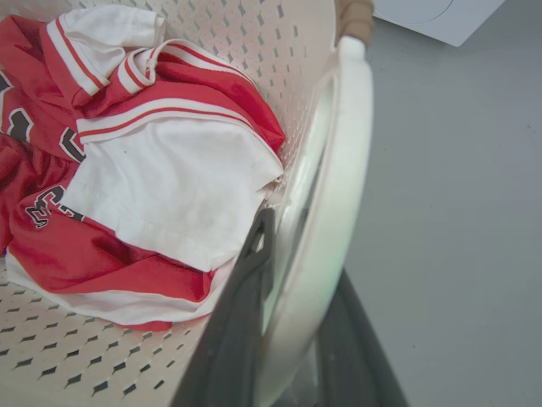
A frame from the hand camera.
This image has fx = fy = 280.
- Not the pixel distance, the real one: how far is point column 228, row 194 from point column 27, row 234? Roughly is fine. Don't use digits.
- Six inches
- Estimate how far point column 419, row 315 lies from point column 148, row 217 in the physical scene. Roughly is fine. Don't use digits.
- Ten inches
- Point column 38, row 73 is it farther from camera than point column 528, row 323?
- No
- How far is point column 27, row 234 from where the picture was taken? Roughly is fine. Don't use digits.
- Eight inches
- Please give distance of point column 38, row 73 from point column 528, row 323. Roughly is fine. Don't use digits.
- Eighteen inches
- How far away does point column 45, row 124 sit from the point where this was shot? Roughly is fine. Don't use digits.
- Eight inches
- Pick the nearer of point column 228, row 194 and point column 419, row 315.
- Point column 228, row 194
